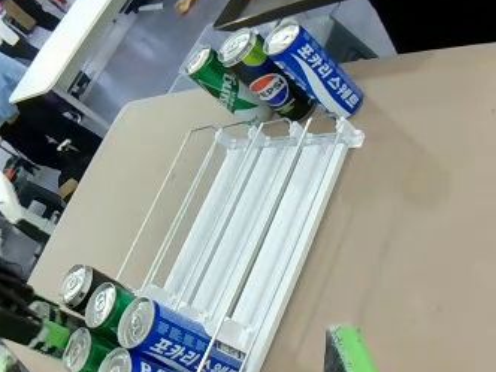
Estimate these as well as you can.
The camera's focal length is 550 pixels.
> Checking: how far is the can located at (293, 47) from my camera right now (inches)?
22.8 inches
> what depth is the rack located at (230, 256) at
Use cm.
66.2 centimetres
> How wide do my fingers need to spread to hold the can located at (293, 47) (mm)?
49 millimetres
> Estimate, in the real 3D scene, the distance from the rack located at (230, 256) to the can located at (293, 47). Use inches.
10.2 inches
